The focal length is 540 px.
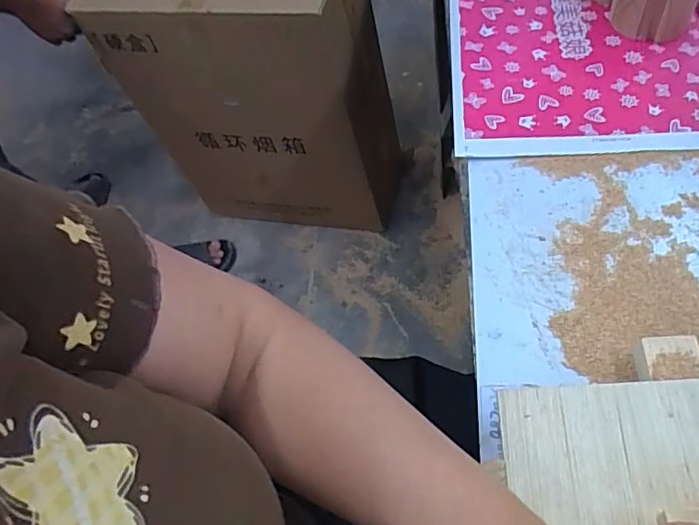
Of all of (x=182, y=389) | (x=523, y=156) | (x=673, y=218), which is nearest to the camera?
(x=182, y=389)

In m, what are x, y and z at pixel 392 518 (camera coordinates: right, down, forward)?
(0.022, 0.121, 0.256)

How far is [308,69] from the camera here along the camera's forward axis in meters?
0.953

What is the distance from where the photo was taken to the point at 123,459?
18.0 centimetres

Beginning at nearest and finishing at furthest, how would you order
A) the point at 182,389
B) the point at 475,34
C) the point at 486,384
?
the point at 182,389 < the point at 486,384 < the point at 475,34

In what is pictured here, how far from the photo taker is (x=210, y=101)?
41.83 inches

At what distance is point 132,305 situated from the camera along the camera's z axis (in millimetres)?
231

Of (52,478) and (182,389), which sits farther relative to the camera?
(182,389)

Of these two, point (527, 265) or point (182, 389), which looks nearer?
point (182, 389)

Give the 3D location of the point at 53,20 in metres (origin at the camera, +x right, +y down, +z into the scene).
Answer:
(-0.477, -0.401, 0.985)

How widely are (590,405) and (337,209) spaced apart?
1.003 meters

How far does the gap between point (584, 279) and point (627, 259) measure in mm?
40

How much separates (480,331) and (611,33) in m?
0.373

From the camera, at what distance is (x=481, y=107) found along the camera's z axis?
50.0 centimetres

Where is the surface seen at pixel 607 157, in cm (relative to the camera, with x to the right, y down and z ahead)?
(22.8, -9.3, 44.7)

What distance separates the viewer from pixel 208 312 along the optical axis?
10.59 inches

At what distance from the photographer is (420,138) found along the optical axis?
4.608 feet

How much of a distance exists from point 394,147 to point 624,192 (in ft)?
3.159

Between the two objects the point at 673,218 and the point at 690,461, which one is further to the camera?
the point at 673,218

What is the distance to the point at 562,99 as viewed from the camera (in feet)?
1.616

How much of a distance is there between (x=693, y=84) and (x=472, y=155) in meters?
0.235

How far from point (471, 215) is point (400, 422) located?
22.2 centimetres

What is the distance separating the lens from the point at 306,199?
126.9 centimetres
